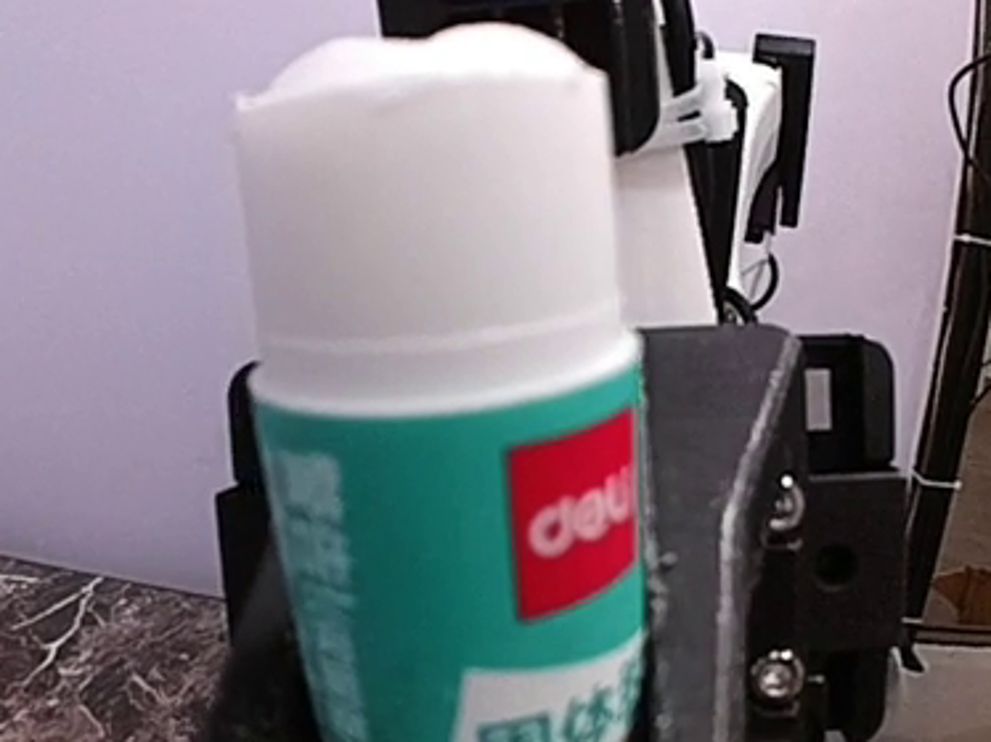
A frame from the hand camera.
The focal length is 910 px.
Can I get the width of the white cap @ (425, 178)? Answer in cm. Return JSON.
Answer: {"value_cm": 2}
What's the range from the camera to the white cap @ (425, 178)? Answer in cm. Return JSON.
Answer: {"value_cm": 5}
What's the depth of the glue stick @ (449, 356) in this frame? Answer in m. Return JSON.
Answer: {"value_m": 0.05}
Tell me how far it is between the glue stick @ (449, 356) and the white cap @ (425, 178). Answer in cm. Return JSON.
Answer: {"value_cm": 1}
